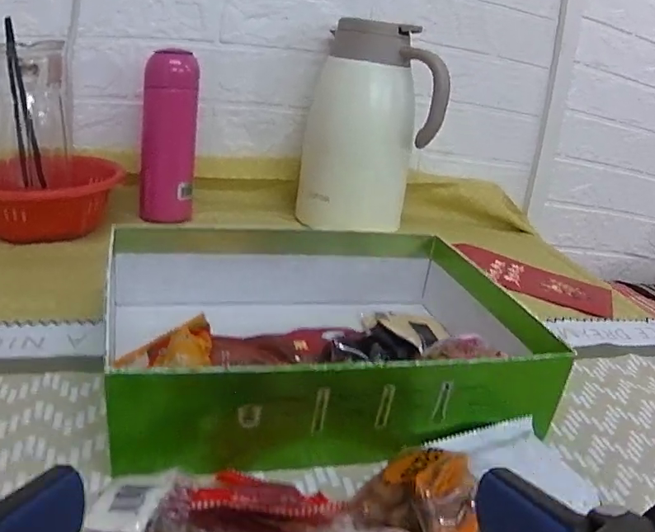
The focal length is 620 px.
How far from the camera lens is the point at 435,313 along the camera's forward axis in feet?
1.764

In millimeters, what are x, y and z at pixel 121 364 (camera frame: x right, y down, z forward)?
(-132, 62, 375)

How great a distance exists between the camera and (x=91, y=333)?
433mm

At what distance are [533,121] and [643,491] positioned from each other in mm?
658

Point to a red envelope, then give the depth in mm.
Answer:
(534,279), 678 mm

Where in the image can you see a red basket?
[43,200]

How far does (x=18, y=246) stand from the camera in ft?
1.873

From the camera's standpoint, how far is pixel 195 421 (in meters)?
0.298

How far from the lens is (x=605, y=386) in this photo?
47.1cm

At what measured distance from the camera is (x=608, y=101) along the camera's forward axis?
2.949ft

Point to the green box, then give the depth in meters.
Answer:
(336, 411), 0.319 meters

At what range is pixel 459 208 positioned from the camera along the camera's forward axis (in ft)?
2.829

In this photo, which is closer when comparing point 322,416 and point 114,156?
point 322,416

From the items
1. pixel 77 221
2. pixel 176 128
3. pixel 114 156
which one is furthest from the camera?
pixel 114 156

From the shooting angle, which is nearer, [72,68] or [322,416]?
[322,416]

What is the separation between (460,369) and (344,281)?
8.23 inches

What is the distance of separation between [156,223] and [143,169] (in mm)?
64

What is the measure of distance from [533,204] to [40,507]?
3.008 feet

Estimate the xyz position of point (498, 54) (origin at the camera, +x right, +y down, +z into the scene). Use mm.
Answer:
(247, -306, 826)

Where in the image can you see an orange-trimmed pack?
(422, 501)

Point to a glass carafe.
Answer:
[26,105]

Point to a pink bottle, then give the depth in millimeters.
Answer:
[171,134], 661 millimeters

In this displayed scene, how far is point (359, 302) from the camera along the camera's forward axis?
54.2 cm
